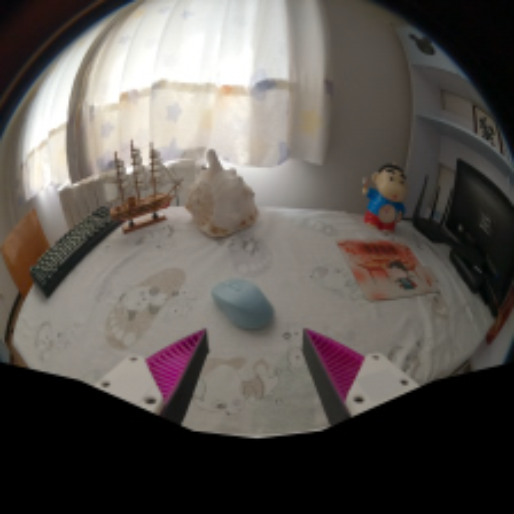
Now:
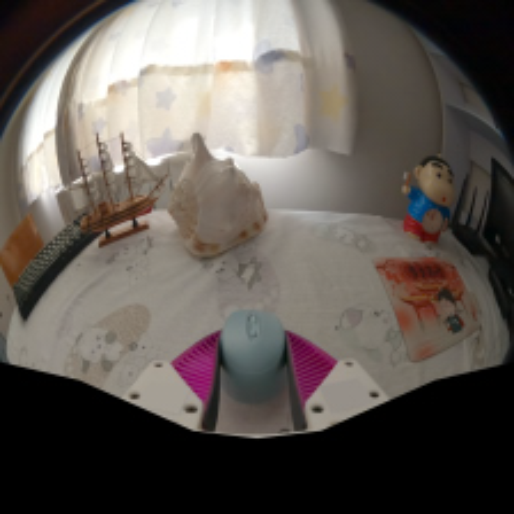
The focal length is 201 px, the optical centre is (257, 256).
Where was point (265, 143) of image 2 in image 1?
[255, 156]
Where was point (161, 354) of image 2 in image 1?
[199, 295]
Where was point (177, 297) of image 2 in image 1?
[203, 261]
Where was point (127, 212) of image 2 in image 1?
[151, 205]
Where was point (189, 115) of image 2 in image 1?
[192, 128]
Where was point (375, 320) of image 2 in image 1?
[337, 274]
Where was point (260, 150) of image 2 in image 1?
[251, 161]
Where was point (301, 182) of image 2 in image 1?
[282, 186]
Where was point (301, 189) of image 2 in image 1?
[282, 192]
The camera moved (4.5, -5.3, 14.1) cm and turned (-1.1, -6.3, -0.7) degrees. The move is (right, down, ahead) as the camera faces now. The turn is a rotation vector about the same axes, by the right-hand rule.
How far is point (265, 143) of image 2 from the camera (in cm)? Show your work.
Match in image 1: (255, 156)
Lens distortion: too large to triangulate
Depth ≈ 46.4 cm
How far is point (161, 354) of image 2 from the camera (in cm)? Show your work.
Match in image 1: (199, 295)
Lens distortion: too large to triangulate
Depth ≈ 18.6 cm
